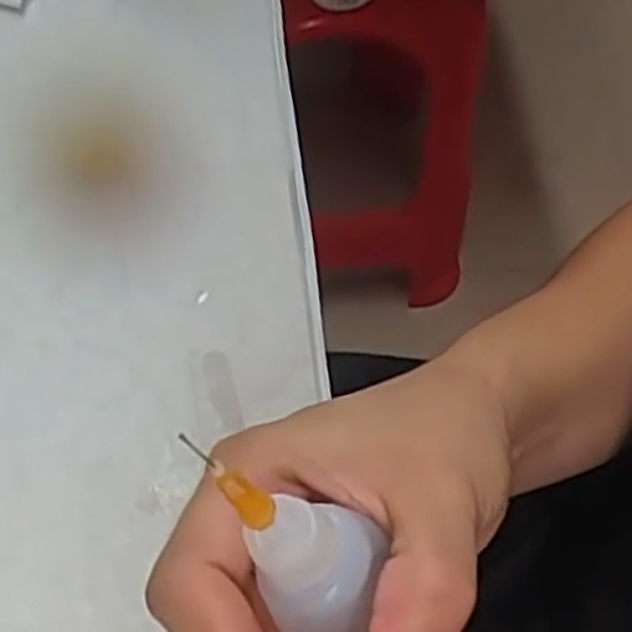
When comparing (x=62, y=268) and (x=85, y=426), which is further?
(x=62, y=268)

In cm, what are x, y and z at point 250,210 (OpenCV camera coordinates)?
(-2.5, -3.9, 35.6)

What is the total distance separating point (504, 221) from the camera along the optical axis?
1443 millimetres

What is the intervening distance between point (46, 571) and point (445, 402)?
135 millimetres

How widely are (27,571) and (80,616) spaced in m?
0.02

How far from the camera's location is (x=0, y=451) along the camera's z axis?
300mm

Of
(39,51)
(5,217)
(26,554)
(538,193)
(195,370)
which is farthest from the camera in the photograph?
(538,193)

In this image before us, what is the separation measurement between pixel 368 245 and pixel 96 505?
0.83 metres

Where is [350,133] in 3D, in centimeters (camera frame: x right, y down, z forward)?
(4.6, -23.9, 126.2)

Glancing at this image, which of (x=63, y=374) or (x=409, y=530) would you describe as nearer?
(x=409, y=530)

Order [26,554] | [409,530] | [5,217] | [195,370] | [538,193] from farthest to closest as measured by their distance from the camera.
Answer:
[538,193] > [5,217] > [195,370] > [26,554] > [409,530]

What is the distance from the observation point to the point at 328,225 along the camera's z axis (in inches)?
41.50

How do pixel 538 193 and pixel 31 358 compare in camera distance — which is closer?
pixel 31 358

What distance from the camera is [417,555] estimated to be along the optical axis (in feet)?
0.59

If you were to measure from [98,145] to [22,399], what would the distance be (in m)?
0.11

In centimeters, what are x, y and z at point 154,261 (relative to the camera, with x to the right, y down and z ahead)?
(-5.8, -1.9, 34.0)

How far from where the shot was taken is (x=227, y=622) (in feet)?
0.56

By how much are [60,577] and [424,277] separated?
36.10 inches

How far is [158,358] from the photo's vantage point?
0.32 meters

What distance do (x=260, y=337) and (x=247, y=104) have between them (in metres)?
0.11

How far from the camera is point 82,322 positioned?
325mm

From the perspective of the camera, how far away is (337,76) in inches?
45.86

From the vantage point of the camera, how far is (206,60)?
40.3cm
